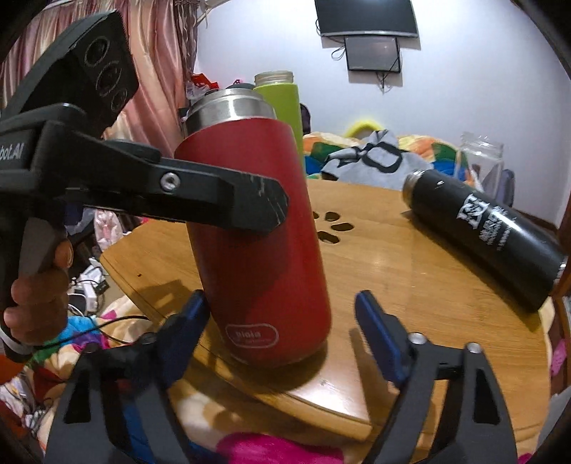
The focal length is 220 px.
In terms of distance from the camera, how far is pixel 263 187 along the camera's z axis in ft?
0.25

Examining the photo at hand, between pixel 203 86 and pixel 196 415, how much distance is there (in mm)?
2420

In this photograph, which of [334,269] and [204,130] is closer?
[204,130]

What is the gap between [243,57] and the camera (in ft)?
5.11

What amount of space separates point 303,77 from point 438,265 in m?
1.90

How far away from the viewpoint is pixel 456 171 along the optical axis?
8.08 inches

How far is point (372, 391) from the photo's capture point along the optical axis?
0.296ft

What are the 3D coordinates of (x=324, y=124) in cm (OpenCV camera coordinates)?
(37.1, -95.7, 168.4)

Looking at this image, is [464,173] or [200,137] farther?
[464,173]

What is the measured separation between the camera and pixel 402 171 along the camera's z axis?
0.47 meters

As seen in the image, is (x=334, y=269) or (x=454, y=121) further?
(x=454, y=121)

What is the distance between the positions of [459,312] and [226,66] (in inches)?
96.63

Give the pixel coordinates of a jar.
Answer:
(482,157)

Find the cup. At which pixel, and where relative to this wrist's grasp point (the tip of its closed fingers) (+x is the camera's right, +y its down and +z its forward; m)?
(267, 280), offset (-0.006, -0.020, -0.048)

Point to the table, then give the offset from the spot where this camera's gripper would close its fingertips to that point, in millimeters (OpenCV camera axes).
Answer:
(410, 286), offset (102, 2, 21)

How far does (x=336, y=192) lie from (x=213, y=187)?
0.944 ft

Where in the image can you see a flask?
(489, 232)

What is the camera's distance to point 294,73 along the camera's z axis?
4.918 feet

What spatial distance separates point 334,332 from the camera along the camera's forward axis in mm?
128

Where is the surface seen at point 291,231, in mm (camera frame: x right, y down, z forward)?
(4, -2, 84)

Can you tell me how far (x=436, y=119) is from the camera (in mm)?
1185
